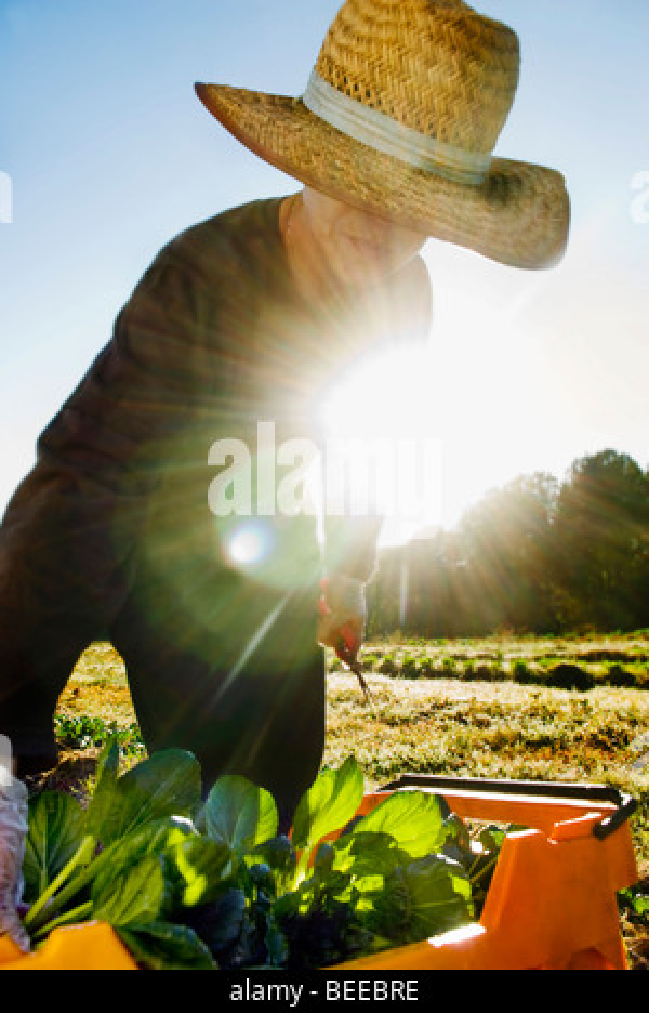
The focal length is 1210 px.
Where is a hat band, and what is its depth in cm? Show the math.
Position in the image: (392, 135)
Edges: (306, 94), (483, 178)
Size in pixels = sqrt((483 - 306)**2 + (178 - 94)**2) = 196 px
Physical size ~ 18.6 cm
Depth = focal length * physical size / size in pixels = 1210 * 18.6 / 196 = 114.8 cm
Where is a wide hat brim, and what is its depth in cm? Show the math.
Position in the image: (396, 185)
Edges: (197, 94), (565, 241)
Size in pixels = sqrt((565 - 197)**2 + (241 - 94)**2) = 396 px
Physical size ~ 37.9 cm
Depth = focal length * physical size / size in pixels = 1210 * 37.9 / 396 = 115.8 cm
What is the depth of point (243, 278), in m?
1.227
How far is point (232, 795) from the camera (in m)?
0.698
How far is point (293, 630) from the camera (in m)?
1.321
